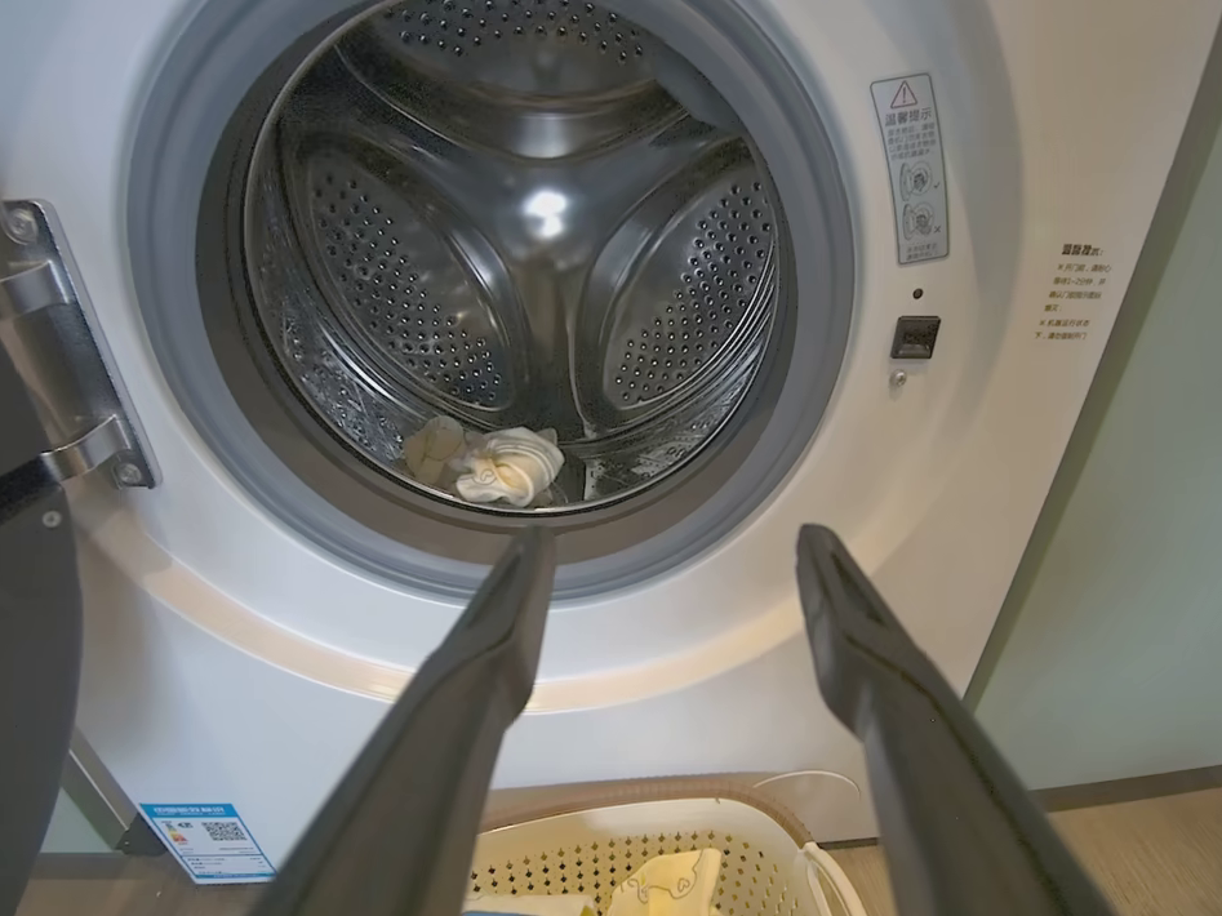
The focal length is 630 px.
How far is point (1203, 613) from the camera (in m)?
0.435
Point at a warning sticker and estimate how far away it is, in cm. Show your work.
Pixel: (905, 105)
Endpoints: (900, 78), (929, 260)
Span in the image = √((929 − 900)² + (260 − 78)²) = 184 px
Actual span ≈ 7.9 cm
Distance = focal length × actual span / span in the image = 630 × 7.9 / 184 = 27.0 cm
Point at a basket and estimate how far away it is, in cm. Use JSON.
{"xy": [572, 853], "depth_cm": 46.7}
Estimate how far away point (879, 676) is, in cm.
7.5
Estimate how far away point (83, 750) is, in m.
0.417
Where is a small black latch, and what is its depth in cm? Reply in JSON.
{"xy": [916, 327], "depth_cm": 31.2}
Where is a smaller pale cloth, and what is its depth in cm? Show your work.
Pixel: (509, 462)
Endpoints: (457, 461), (559, 470)
Span in the image = √((559 − 457)² + (470 − 461)²) = 102 px
Actual span ≈ 6.9 cm
Distance = focal length × actual span / span in the image = 630 × 6.9 / 102 = 42.6 cm
